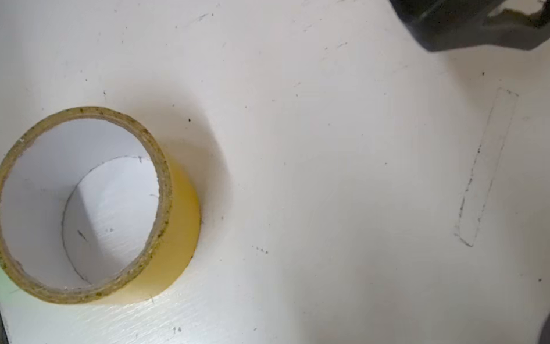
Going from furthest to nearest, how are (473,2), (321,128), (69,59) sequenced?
(69,59)
(321,128)
(473,2)

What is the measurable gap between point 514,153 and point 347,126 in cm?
9.1

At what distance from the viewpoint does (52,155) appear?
0.207 metres

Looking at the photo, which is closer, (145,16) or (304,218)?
(304,218)

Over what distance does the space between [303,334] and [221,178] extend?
0.095 meters

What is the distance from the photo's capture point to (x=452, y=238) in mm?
208

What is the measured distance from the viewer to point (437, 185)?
0.217 meters

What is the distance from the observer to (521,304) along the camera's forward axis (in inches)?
7.71

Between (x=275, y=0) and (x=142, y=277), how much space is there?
0.582 ft

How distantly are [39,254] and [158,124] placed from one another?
95 millimetres

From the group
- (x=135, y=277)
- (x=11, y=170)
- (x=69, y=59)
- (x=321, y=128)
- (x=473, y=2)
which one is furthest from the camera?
(x=69, y=59)

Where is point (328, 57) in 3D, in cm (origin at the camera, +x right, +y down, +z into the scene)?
(3.2, -6.1, 24.5)

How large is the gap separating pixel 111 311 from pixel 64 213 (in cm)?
6.3

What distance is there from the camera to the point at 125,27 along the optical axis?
0.874ft

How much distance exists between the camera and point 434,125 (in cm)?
22.7

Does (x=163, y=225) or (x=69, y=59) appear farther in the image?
(x=69, y=59)

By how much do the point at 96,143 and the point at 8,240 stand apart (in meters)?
0.064

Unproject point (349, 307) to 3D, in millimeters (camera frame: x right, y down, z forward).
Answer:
(40, 69, 202)

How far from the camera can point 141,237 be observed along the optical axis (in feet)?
0.733

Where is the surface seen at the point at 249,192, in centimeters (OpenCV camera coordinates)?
(-1.4, 1.3, 22.6)

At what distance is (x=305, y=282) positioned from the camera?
0.208 m

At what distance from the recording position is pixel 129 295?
0.187 m

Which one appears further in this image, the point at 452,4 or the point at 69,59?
the point at 69,59
